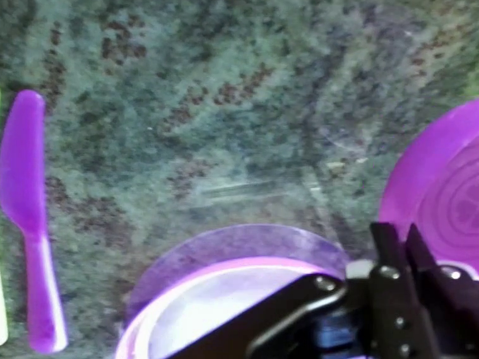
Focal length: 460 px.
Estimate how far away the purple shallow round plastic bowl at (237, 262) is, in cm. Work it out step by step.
True span ≈ 14.3 cm
Edges: (114, 355), (305, 231)
Apparent span = √((305 − 114)² + (355 − 231)²) = 228 px
Distance from the camera = focal length × true span ÷ apparent span = 460 × 14.3 ÷ 228 = 28.9 cm
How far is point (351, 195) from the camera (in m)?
0.29
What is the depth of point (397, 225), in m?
0.16
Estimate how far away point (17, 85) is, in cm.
22.5
